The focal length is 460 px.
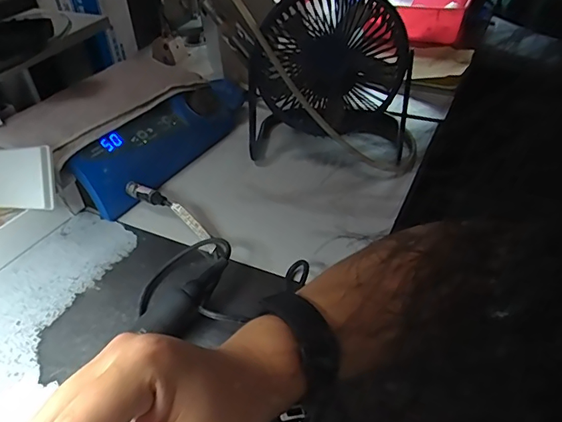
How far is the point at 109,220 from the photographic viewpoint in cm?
49.7

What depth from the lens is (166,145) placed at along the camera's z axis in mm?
551

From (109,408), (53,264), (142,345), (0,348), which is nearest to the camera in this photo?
(109,408)

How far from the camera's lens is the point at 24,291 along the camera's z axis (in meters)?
0.424

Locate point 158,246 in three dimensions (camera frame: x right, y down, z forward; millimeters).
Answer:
(-125, 36, 466)

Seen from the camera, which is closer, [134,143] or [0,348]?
[0,348]

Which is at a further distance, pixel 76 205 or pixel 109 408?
pixel 76 205

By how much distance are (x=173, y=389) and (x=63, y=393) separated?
0.170 ft

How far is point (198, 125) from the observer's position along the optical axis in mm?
584

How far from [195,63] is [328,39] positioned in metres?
0.371

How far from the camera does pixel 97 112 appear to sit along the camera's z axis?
20.12 inches

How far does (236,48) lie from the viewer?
0.626 m

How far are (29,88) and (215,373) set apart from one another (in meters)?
0.524

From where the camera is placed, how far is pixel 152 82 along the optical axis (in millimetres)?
571

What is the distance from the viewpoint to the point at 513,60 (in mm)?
885

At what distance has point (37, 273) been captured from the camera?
0.441 m

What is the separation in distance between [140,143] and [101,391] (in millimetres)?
370

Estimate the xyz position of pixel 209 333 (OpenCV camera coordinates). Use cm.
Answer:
(-6.0, 10.1, 38.2)

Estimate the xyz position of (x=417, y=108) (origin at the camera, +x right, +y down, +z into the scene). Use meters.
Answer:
(0.194, -0.145, 0.666)

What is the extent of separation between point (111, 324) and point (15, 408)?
89 mm

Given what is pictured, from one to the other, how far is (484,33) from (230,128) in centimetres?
60.6

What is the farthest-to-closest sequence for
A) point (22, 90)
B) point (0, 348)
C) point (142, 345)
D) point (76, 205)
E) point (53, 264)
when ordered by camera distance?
point (22, 90) → point (76, 205) → point (53, 264) → point (0, 348) → point (142, 345)

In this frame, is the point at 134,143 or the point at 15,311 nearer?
the point at 15,311
